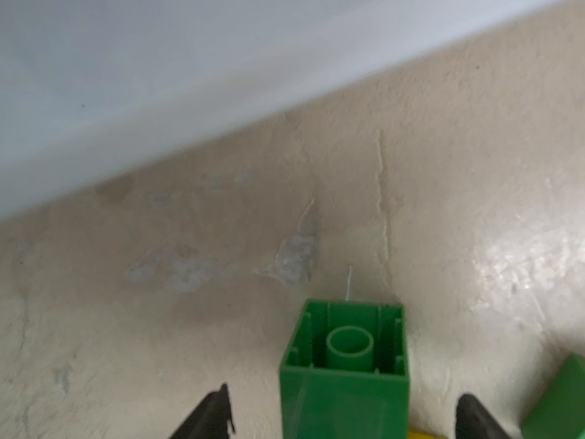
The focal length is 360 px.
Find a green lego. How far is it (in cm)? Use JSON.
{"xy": [342, 346], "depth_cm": 9.8}
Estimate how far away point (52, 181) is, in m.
0.118
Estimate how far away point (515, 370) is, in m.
0.116
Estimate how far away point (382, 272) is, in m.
0.113
